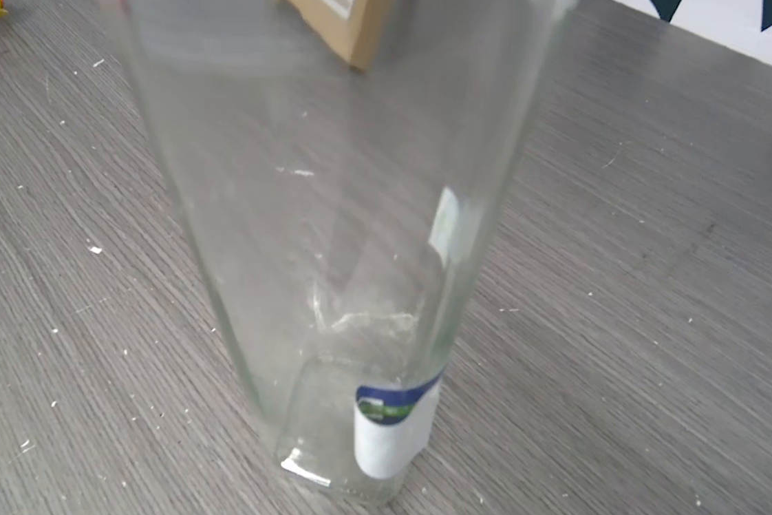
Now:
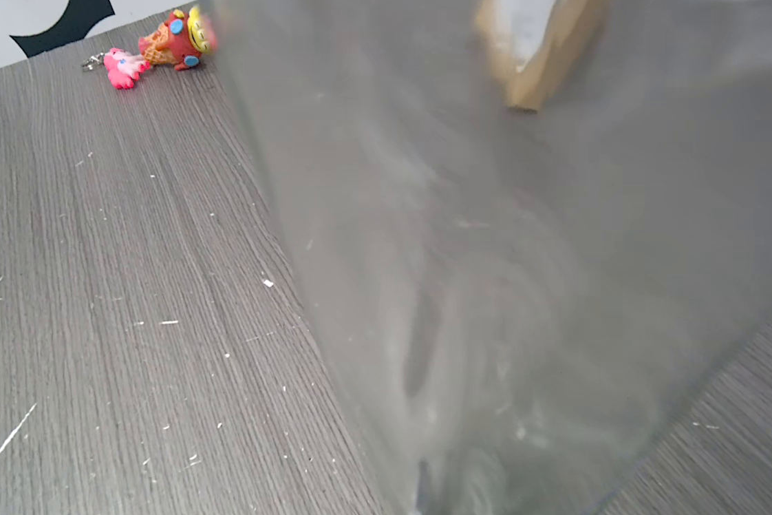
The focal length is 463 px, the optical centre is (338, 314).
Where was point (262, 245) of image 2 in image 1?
[84, 213]
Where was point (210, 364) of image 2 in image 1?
[34, 344]
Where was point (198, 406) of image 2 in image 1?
[25, 390]
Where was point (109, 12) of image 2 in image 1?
out of view
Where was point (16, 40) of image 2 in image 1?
out of view
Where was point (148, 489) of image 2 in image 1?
out of view
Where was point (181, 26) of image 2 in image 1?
out of view
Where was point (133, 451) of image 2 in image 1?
out of view
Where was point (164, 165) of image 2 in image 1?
out of view
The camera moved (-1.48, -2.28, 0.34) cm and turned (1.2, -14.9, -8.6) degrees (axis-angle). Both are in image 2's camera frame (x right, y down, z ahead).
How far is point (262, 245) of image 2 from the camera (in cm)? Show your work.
In image 1: (84, 213)
Lens distortion: small
Without the rotation = (84, 213) rotated by (-1.2, 14.9, 8.6) degrees = (239, 207)
Shift in y = 207 - 245 = -38 px
Pixels from centre = 207 - 314 = -107 px
Depth = (focal length · move down - pixels from centre · move ahead) / shift = (463 · (-2.28) - (-107) · 0.34) / (-38) = (-1055.64 - (-36.38)) / (-38) = -1019.26 / (-38) = 26.8 cm
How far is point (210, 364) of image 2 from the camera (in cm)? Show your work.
In image 1: (34, 344)
Lens distortion: small
Without the rotation = (34, 344) rotated by (-1.2, 14.9, 8.6) degrees = (182, 318)
Shift in y = 318 - 364 = -46 px
Pixels from centre = 318 - 314 = 4 px
Depth = (focal length · move down - pixels from centre · move ahead) / shift = (463 · (-2.28) - 4 · 0.34) / (-46) = (-1055.64 - 1.36) / (-46) = -1057 / (-46) = 23.0 cm
